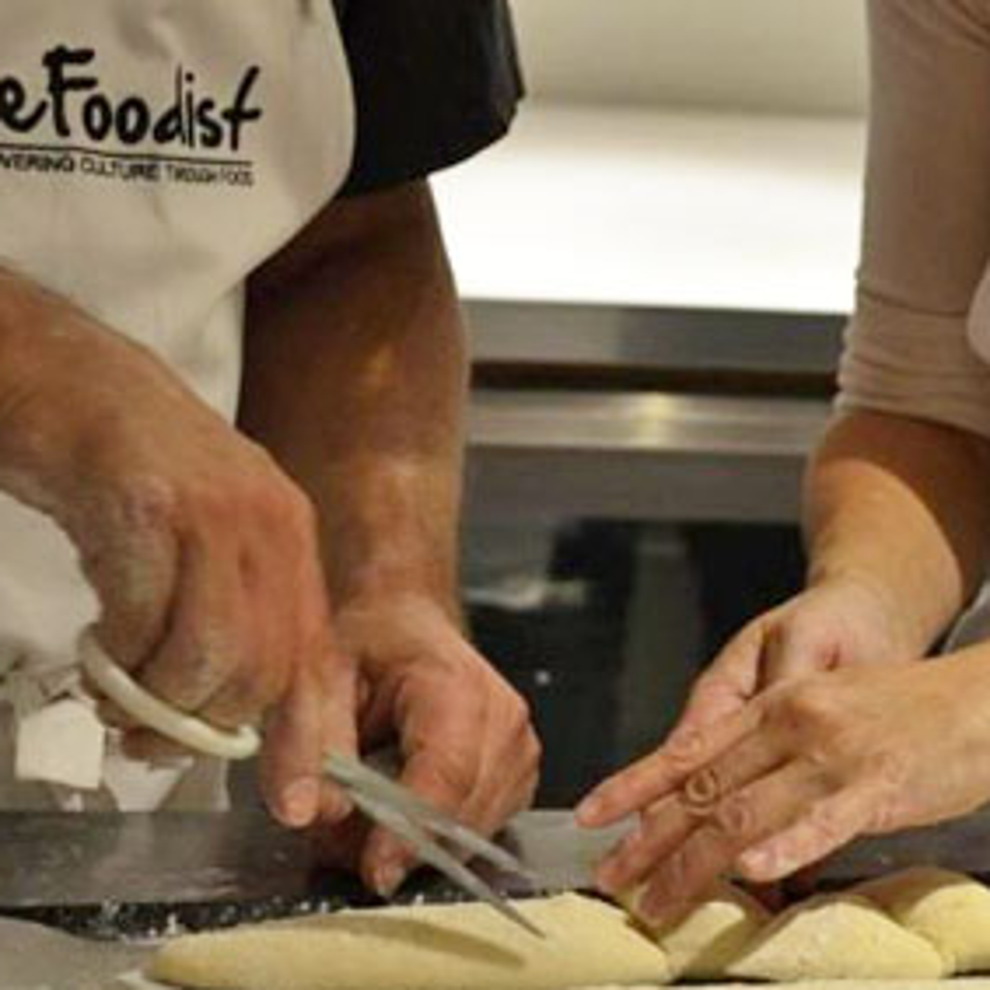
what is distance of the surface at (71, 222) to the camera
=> around 1.62 m
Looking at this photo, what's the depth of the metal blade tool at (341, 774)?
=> around 1.45 m
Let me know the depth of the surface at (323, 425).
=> around 1.72 m
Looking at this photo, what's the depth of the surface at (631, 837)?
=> around 1.52 m
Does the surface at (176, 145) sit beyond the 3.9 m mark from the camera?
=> no
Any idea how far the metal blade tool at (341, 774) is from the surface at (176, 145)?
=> around 0.32 m
